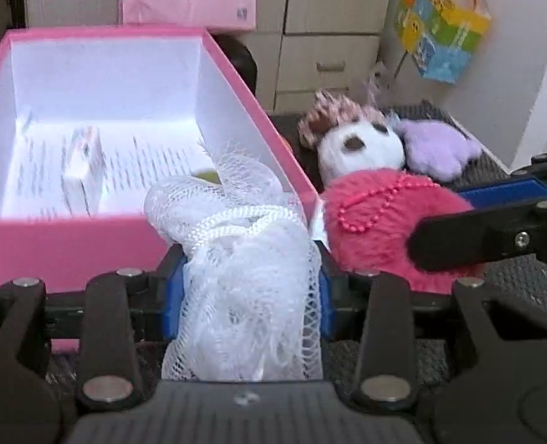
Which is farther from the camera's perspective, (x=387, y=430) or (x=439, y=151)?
(x=439, y=151)

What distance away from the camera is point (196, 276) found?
12.6 cm

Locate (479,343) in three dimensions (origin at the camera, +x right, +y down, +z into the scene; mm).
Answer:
(36, 22, 76)

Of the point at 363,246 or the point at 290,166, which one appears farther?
the point at 290,166

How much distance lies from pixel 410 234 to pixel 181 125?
1.268 feet

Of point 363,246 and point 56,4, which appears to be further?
point 56,4

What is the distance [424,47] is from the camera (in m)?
1.035

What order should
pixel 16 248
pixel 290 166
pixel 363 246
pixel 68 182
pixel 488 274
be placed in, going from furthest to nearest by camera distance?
pixel 488 274
pixel 68 182
pixel 290 166
pixel 16 248
pixel 363 246

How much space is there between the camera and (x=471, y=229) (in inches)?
5.62

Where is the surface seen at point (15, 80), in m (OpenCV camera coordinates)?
(-0.259, -0.134, 0.410)

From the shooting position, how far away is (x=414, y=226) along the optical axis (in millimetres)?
157

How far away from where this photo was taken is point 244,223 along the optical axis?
14.3cm

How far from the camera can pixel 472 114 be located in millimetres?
1072

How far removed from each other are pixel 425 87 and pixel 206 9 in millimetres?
644

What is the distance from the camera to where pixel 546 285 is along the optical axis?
0.375m

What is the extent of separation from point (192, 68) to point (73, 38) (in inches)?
5.06

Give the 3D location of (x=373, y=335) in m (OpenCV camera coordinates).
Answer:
(0.019, 0.022, 0.086)

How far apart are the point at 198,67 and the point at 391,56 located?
42.19 inches

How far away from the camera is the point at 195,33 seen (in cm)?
44.5

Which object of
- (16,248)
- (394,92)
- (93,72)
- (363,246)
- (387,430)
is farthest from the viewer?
(394,92)

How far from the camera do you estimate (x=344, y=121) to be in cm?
44.4

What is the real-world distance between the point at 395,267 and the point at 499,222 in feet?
0.130

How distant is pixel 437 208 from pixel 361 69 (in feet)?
4.569
